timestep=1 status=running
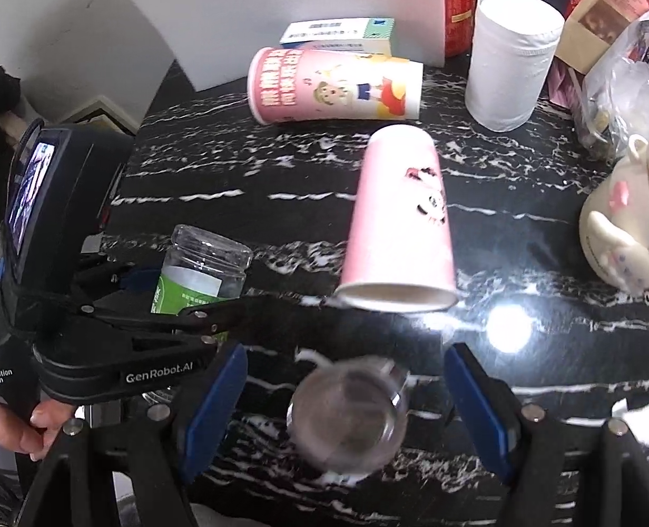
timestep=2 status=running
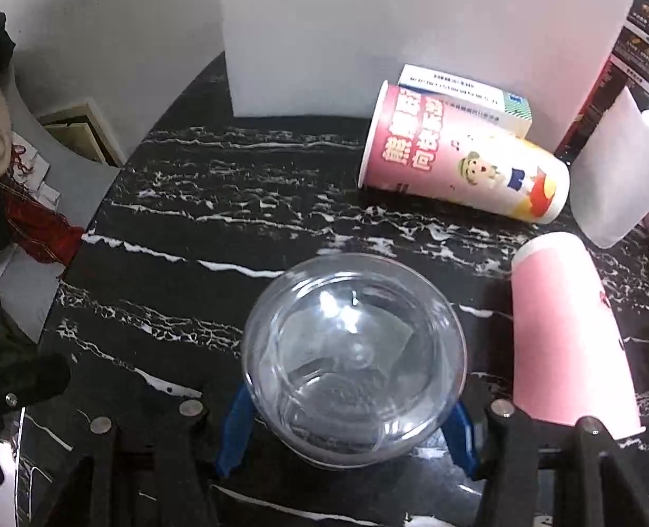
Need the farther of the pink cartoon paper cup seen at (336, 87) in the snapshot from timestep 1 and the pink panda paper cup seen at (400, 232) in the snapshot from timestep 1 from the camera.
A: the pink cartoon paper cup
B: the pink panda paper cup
A
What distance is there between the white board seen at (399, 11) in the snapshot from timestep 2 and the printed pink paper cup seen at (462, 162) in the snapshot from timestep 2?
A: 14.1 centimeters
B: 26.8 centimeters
A
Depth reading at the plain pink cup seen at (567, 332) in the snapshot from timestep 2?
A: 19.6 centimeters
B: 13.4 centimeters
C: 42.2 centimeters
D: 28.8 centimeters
B
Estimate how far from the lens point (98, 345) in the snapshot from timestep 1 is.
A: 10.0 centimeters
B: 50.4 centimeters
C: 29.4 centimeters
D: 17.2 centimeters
A
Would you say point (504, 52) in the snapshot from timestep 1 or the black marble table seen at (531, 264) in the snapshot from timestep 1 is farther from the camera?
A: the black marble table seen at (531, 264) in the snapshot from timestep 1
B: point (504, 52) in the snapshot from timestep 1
A
